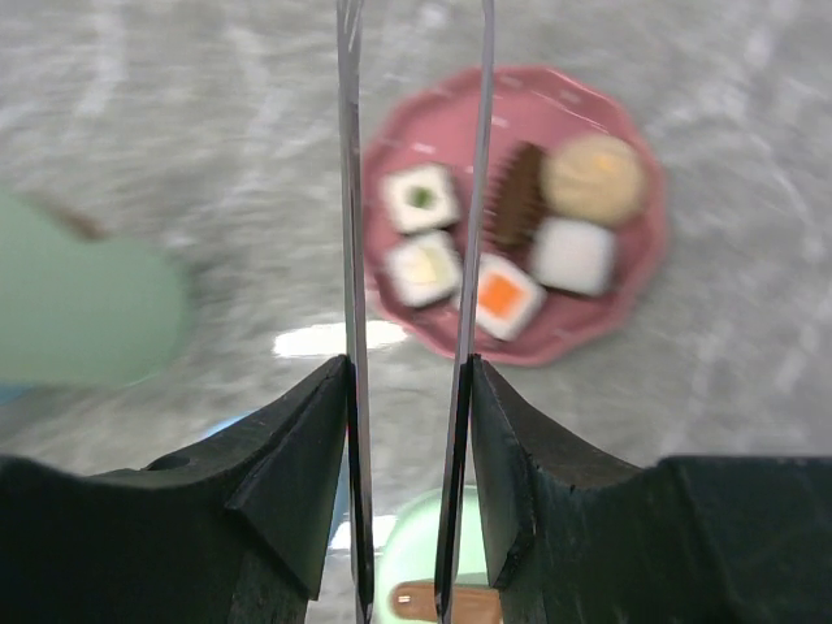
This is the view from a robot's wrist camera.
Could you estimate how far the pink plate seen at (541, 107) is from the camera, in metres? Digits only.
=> 0.34
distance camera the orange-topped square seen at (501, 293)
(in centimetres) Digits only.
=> 30
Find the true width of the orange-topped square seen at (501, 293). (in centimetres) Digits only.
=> 2
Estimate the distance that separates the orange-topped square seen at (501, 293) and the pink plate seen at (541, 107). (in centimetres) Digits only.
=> 13
